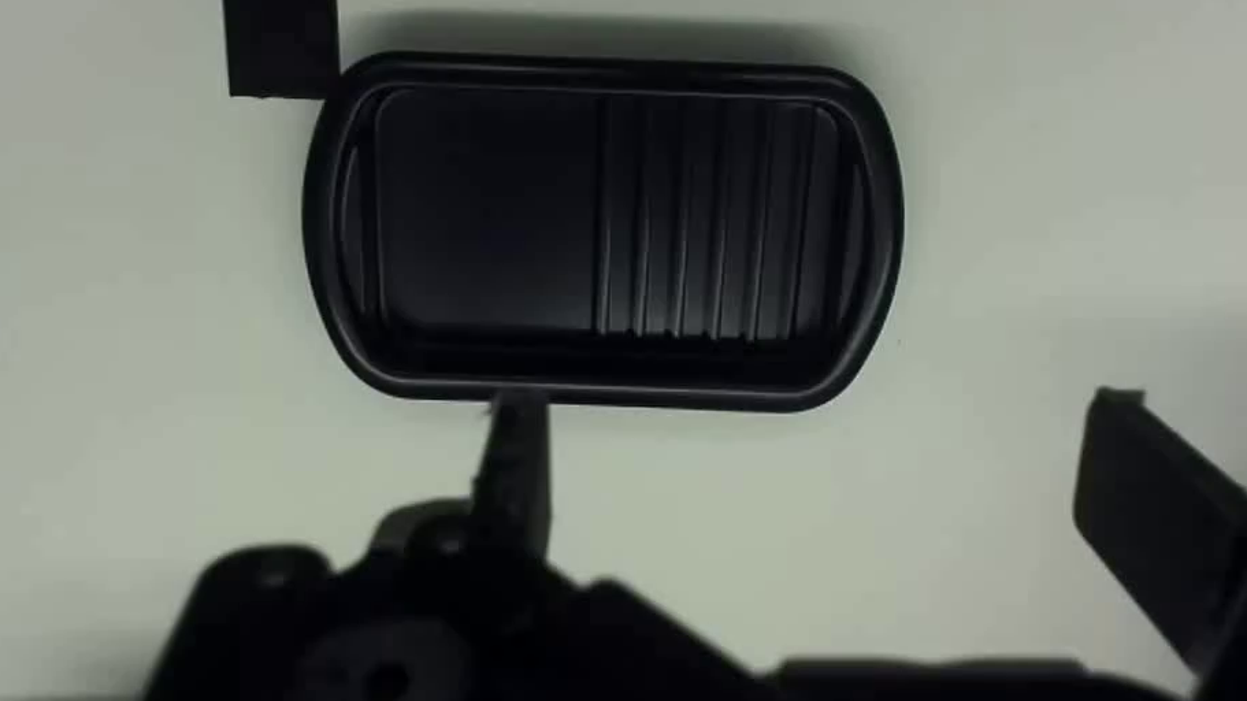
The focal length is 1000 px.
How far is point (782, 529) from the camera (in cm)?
50.1
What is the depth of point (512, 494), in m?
0.128
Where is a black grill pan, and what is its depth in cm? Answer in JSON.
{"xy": [602, 238], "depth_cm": 46.1}
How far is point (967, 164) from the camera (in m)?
0.450
